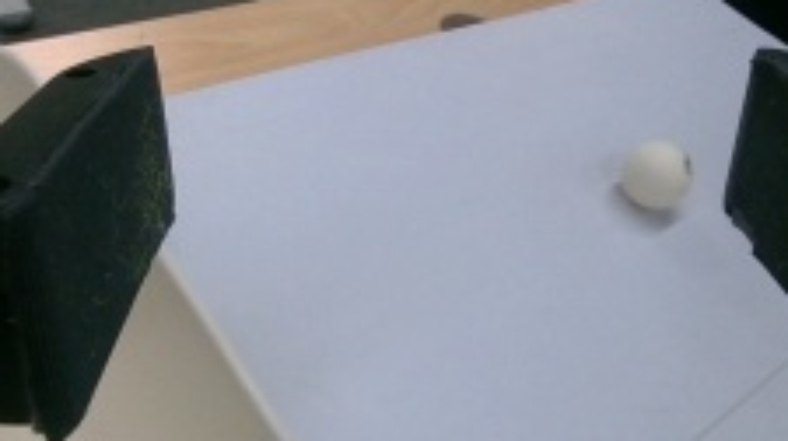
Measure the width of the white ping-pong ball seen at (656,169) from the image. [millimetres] approximately 38 mm
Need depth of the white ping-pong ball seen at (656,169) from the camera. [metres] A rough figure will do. approximately 0.43 m
